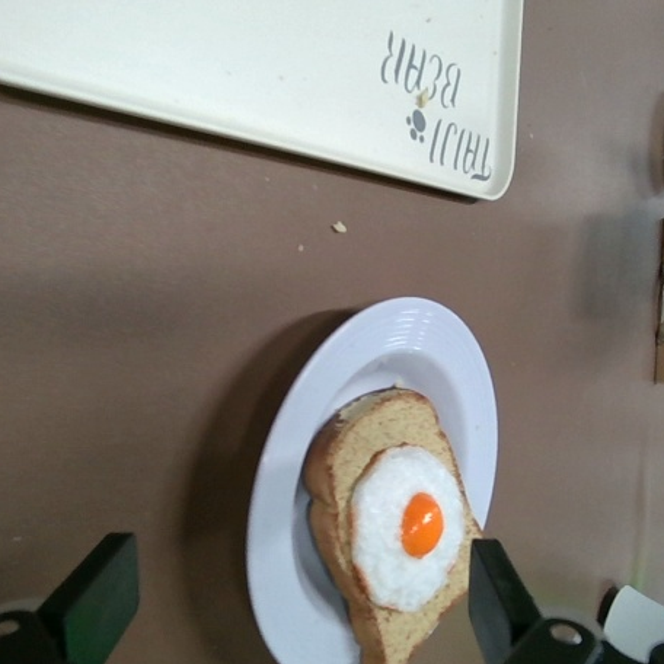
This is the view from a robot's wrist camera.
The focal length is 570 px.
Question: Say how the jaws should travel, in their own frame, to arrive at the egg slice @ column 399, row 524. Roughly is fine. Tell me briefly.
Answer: Go 4 cm right, 4 cm down and 14 cm forward.

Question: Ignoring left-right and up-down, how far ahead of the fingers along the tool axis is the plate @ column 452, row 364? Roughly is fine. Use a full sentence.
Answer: Along the gripper's pointing direction, the plate @ column 452, row 364 lies ahead of the fingertips by 19 cm.

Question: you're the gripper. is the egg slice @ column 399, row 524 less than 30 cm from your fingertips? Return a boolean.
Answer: True

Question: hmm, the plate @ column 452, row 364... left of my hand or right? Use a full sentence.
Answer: Relative to my fingers, the plate @ column 452, row 364 is on my right.

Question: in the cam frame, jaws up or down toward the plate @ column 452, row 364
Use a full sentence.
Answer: In the gripper's camera frame, the direction toward the plate @ column 452, row 364 is up.

